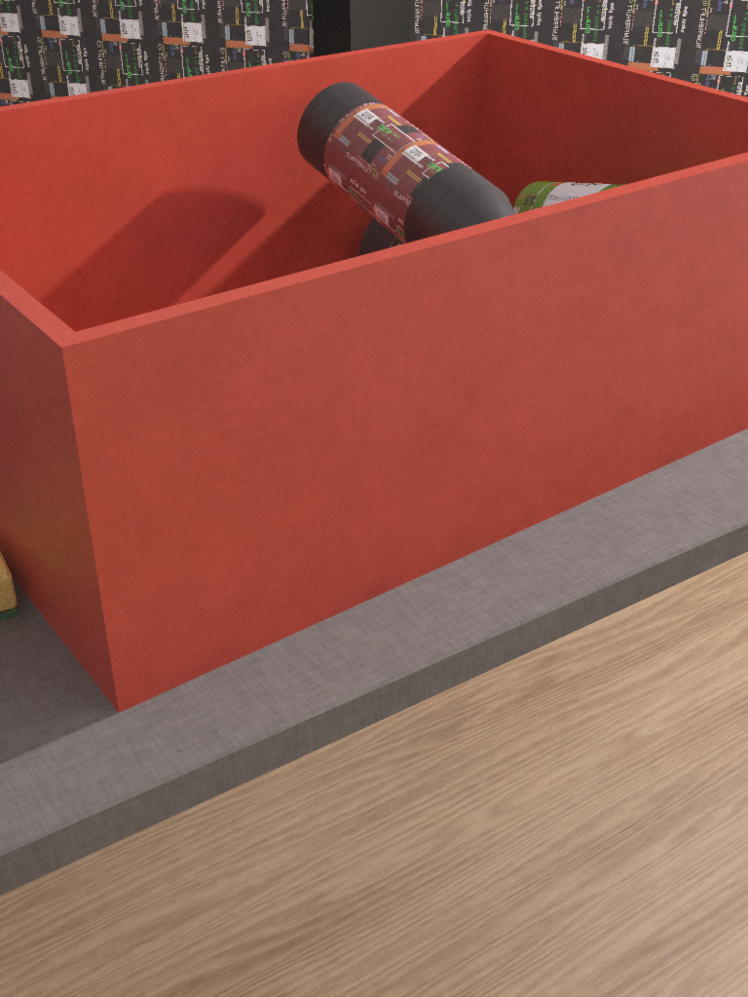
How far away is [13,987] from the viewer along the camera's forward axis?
138.9cm

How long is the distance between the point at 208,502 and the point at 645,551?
31.0 centimetres

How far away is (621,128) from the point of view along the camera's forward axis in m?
0.974

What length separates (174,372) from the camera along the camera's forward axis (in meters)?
0.554

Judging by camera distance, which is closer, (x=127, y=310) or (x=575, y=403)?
(x=575, y=403)

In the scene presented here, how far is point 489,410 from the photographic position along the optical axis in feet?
2.313

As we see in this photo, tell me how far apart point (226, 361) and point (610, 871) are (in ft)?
3.886

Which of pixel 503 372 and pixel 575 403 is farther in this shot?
pixel 575 403

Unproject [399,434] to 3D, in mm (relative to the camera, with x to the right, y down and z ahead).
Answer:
(15, -37, 667)

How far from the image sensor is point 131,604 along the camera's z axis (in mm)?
603

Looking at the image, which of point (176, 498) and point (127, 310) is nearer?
point (176, 498)

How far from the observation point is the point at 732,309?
0.813m

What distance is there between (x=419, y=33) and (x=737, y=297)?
10.075 feet

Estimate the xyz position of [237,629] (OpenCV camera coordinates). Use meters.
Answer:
(-0.078, 0.075, 0.659)

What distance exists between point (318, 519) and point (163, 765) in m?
0.160

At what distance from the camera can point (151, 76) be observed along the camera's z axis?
3.841 m

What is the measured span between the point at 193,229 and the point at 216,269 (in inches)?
1.75

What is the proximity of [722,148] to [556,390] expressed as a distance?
0.304 metres

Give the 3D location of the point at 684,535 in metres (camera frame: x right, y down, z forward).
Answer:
(0.208, 0.025, 0.777)

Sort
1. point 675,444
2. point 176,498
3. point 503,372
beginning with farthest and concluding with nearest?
point 675,444 > point 503,372 > point 176,498

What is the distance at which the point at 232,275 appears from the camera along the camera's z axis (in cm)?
101.7

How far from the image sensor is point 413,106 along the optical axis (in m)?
1.053

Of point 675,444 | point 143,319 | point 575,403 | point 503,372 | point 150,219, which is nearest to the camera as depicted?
point 143,319
